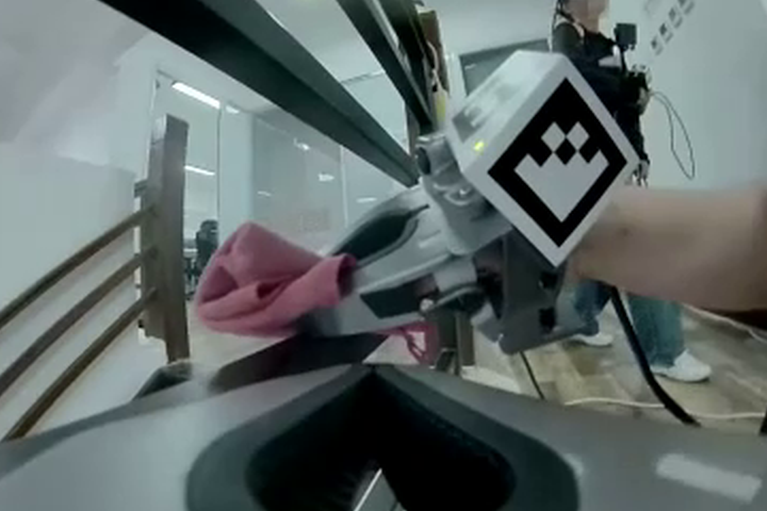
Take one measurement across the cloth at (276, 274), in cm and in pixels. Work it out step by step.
True size ≈ 5.6 cm
Edge pixels: (256, 334), (288, 242)
Size in pixels = sqrt((288 - 256)^2 + (334 - 242)^2) = 97 px
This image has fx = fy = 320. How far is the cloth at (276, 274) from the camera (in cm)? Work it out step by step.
Distance = focal length * true size / size in pixels = 320 * 5.6 / 97 = 18.5 cm
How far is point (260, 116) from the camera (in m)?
3.47
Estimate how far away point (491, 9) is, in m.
2.69
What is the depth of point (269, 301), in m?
0.16
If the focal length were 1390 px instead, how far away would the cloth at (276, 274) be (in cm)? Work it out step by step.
Distance = focal length * true size / size in pixels = 1390 * 5.6 / 97 = 80.2 cm
